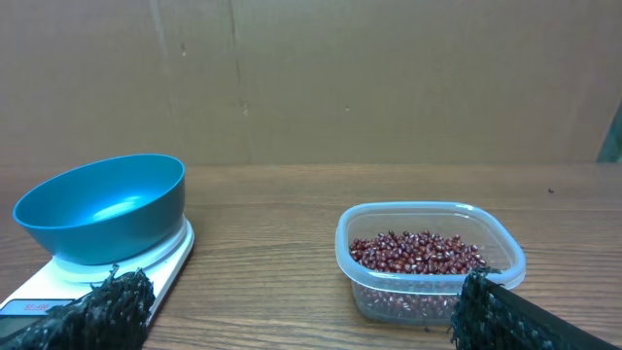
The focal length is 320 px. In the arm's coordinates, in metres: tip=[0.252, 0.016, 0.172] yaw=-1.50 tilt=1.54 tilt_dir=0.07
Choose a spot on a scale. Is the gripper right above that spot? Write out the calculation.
Scale: at (59, 283)
Where the gripper would land: below the picture
Offset right in the picture ≈ -0.269 m
Offset up in the picture ≈ 0.170 m
Picture right, in the arm's axes = (cos(yaw), sin(yaw)) = (cos(-1.50), sin(-1.50)) = (0.071, -0.997)
Picture up, in the arm's axes = (-sin(yaw), cos(yaw)) = (0.997, 0.071)
Move = offset right × picture right + offset up × picture up = -0.269 × (0.071, -0.997) + 0.170 × (0.997, 0.071) = (0.150, 0.280) m
Goal = tip + move = (0.252, 0.016) + (0.150, 0.280) = (0.402, 0.296) m
Length of the move = √(0.150² + 0.280²) = 0.318 m
Lined up (within 0.02 m)? 0.318 ≥ 0.02, so no
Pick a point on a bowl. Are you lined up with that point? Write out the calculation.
Bowl: at (123, 195)
Where the gripper would land: below the picture
Offset right in the picture ≈ -0.259 m
Offset up in the picture ≈ 0.297 m
Picture right, in the arm's axes = (cos(yaw), sin(yaw)) = (cos(-1.50), sin(-1.50)) = (0.071, -0.997)
Picture up, in the arm's axes = (-sin(yaw), cos(yaw)) = (0.997, 0.071)
Move = offset right × picture right + offset up × picture up = -0.259 × (0.071, -0.997) + 0.297 × (0.997, 0.071) = (0.278, 0.279) m
Goal = tip + move = (0.252, 0.016) + (0.278, 0.279) = (0.530, 0.295) m
Length of the move = √(0.278² + 0.279²) = 0.394 m
Lined up (within 0.02 m)? 0.394 ≥ 0.02, so no
